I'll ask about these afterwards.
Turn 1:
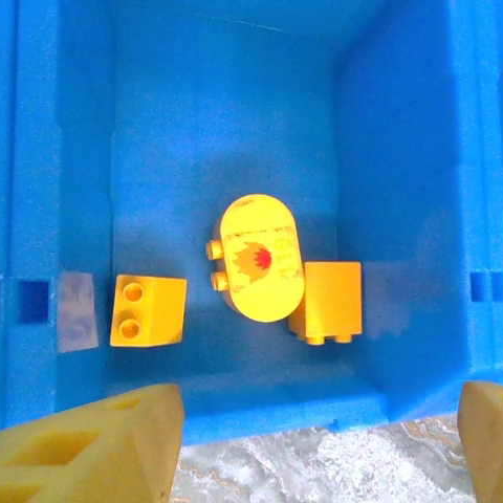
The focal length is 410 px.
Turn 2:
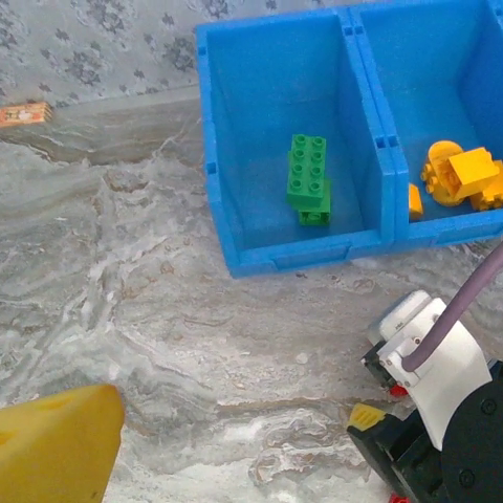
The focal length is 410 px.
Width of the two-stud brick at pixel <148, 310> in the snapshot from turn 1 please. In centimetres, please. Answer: I'd estimate 3.3 cm.
